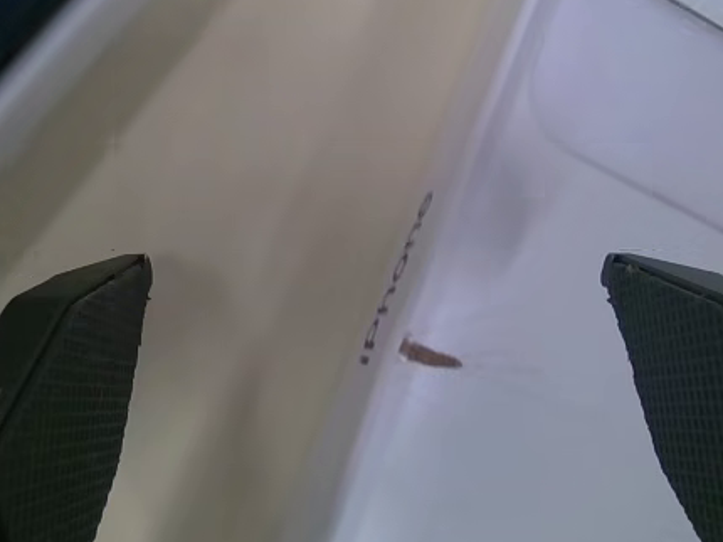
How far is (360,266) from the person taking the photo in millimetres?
124

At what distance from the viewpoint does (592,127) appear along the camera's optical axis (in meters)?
0.132

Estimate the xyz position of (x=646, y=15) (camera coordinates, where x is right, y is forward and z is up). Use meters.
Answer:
(0.061, 0.141, 0.054)

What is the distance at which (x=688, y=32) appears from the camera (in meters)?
0.145

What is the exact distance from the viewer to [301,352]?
118 millimetres

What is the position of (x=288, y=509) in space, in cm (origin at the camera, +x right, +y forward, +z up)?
(-1.3, 11.5, -4.0)

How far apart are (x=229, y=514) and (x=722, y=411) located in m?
0.075

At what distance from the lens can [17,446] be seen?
0.197 feet

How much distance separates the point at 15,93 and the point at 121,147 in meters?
0.019

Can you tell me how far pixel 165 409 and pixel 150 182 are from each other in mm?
39

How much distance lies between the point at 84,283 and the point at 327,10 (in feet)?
0.248

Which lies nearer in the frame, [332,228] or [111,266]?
[111,266]

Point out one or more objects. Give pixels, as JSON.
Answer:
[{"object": "lid", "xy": [664, 106]}]

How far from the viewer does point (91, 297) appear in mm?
76

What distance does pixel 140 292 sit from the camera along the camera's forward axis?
0.317 feet

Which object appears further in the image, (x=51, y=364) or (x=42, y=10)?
(x=42, y=10)

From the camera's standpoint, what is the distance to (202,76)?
0.385 feet

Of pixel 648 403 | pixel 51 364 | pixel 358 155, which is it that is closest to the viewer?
pixel 51 364
